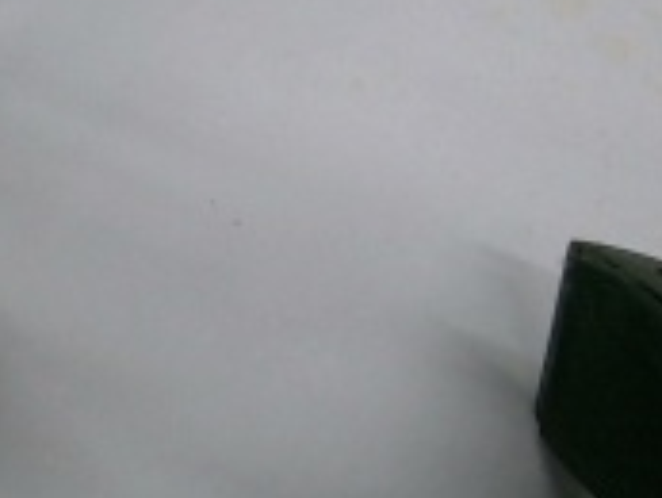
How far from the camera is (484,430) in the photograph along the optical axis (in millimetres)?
110

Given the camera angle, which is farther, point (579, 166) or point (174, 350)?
point (579, 166)

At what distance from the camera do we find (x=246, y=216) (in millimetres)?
117

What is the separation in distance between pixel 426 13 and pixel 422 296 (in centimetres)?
5.0

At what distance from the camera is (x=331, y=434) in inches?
4.15

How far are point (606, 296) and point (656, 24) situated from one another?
75 millimetres

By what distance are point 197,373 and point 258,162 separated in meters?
0.033

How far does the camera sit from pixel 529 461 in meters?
0.109

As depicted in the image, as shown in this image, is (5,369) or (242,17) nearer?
(5,369)

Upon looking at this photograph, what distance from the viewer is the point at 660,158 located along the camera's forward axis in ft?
0.441

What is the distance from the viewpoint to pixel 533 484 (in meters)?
0.106

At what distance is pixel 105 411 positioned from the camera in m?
0.101

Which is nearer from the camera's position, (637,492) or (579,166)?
(637,492)

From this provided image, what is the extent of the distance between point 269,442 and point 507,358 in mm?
33

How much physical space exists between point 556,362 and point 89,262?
5.8cm

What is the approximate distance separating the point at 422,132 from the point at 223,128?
0.097 feet

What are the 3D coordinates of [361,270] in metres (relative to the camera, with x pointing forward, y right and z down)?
(0.117, 0.004, 0.003)

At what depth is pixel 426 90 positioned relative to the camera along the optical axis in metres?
0.133

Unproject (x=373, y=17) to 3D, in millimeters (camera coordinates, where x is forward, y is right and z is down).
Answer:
(138, 6, -37)

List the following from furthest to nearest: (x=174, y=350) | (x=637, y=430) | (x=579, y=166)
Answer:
1. (x=579, y=166)
2. (x=174, y=350)
3. (x=637, y=430)

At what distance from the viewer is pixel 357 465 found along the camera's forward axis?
10.5 cm

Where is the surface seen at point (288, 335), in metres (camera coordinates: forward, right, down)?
(0.110, -0.006, 0.011)

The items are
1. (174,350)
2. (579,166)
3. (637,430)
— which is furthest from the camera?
(579,166)
